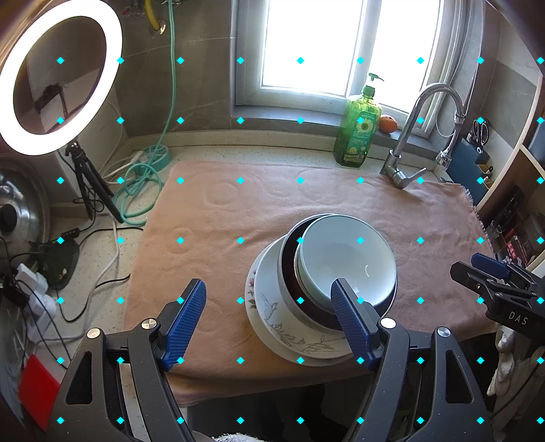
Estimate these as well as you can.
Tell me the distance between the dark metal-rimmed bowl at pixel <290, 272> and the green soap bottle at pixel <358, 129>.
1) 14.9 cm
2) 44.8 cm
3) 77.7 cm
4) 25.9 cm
2
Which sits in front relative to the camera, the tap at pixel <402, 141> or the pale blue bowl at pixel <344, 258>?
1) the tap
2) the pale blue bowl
2
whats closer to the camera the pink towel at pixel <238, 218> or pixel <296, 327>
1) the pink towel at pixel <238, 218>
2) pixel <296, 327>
2
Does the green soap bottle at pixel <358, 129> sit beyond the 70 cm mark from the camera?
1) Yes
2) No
2
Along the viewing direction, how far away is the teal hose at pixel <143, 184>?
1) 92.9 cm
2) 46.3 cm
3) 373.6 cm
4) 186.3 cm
2
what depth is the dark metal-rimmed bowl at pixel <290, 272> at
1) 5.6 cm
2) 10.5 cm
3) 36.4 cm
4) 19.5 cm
4
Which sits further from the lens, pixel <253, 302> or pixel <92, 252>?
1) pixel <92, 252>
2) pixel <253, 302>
1
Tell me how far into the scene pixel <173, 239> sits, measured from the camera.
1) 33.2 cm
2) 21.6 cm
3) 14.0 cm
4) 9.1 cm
1
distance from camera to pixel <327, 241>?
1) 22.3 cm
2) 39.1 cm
1
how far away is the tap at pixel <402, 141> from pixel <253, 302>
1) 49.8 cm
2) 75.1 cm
1
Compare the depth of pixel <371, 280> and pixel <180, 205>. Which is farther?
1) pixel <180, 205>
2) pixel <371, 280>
1
